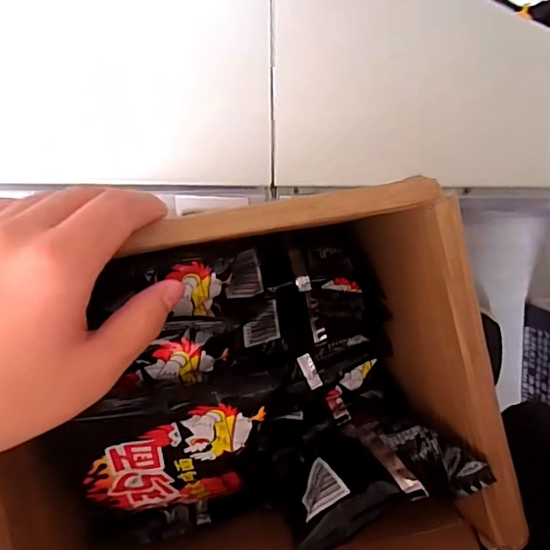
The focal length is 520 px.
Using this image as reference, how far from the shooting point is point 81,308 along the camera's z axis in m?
0.222

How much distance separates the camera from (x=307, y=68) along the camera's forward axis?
22.63 inches

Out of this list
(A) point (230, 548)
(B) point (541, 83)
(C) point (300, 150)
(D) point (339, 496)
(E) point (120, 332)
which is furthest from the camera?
(C) point (300, 150)

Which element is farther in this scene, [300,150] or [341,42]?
[300,150]

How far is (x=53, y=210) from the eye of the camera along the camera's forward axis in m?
0.231

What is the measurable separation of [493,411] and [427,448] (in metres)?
0.047

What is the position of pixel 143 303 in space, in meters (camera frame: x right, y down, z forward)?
(-0.061, 0.013, 0.249)

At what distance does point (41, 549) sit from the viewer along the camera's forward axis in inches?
12.66

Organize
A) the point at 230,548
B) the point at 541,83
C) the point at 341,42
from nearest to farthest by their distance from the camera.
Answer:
the point at 230,548, the point at 541,83, the point at 341,42

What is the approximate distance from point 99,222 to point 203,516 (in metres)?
0.268

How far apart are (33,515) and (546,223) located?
2.073ft

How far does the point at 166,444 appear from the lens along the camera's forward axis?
313mm

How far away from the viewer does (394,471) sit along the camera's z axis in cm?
30.2

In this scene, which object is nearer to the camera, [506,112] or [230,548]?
[230,548]

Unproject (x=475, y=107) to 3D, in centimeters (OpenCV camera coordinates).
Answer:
(22.3, -18.6, 55.1)

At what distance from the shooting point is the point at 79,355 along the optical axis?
22.5 centimetres

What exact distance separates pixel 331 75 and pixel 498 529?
47.5 centimetres

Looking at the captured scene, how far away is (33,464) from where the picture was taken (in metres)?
0.334

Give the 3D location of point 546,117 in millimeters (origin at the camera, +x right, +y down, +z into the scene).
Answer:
(283, -163, 513)

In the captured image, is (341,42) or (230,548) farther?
(341,42)

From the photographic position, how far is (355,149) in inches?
24.27

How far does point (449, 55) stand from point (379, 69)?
0.077 metres

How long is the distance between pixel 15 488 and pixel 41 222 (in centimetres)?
17.8
